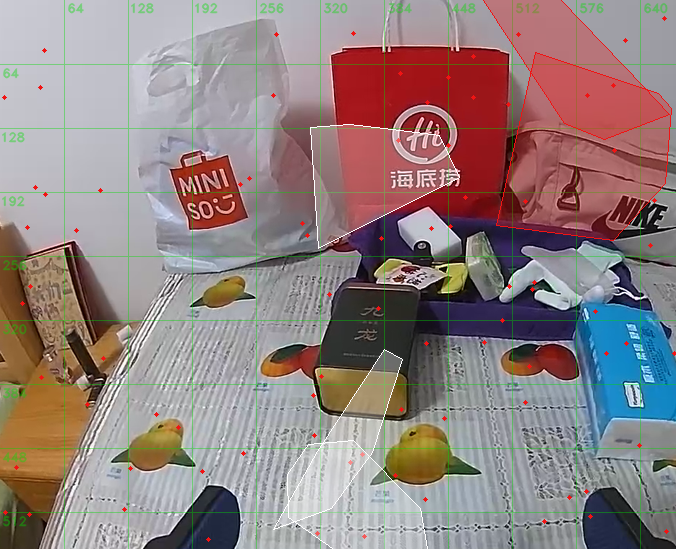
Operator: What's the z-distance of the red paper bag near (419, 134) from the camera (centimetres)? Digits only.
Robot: 57.4
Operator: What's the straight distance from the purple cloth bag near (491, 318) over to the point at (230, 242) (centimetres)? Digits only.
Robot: 34.4
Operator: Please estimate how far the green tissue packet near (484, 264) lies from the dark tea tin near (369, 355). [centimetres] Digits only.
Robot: 19.7
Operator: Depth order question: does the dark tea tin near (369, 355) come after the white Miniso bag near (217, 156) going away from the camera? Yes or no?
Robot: No
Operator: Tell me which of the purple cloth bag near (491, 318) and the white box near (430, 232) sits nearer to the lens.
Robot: purple cloth bag
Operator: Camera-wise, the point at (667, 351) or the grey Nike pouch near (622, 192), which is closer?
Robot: point at (667, 351)
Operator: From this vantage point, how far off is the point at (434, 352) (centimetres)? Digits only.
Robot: 44.3
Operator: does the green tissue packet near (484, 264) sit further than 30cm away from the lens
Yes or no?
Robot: Yes
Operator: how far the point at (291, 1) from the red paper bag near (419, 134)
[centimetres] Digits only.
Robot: 29.9
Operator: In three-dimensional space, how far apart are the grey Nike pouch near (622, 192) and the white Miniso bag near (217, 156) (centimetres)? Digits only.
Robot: 53.6
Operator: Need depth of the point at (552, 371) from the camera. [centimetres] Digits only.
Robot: 40.2
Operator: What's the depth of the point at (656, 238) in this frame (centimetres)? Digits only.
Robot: 53.7
